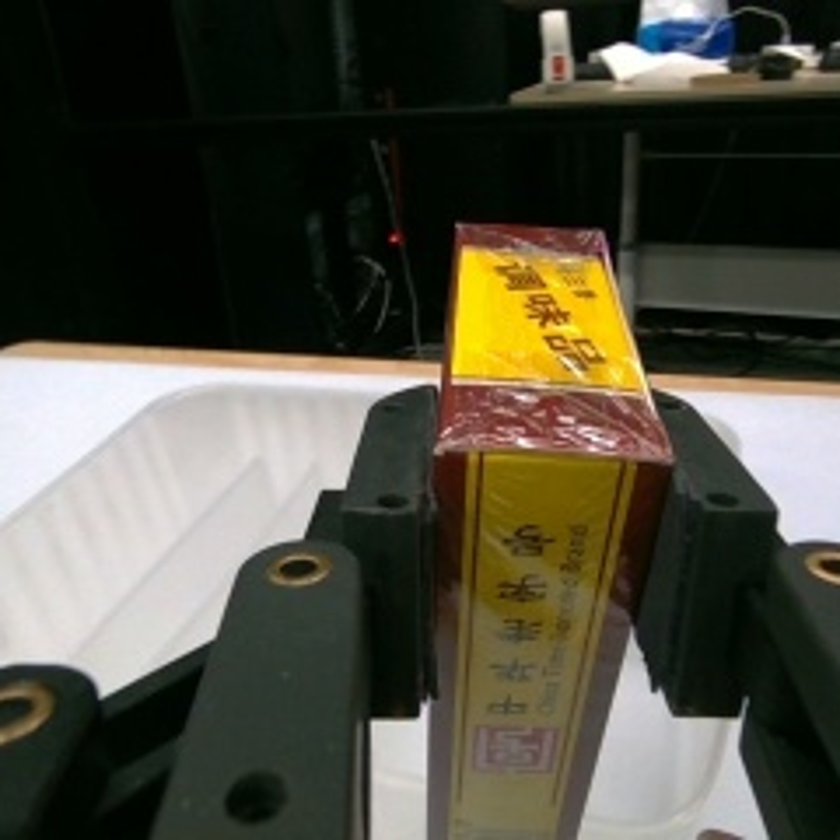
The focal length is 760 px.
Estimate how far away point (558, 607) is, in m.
0.087
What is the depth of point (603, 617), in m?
0.088
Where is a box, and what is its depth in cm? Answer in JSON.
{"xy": [554, 460], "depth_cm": 7.8}
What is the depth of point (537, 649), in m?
0.090
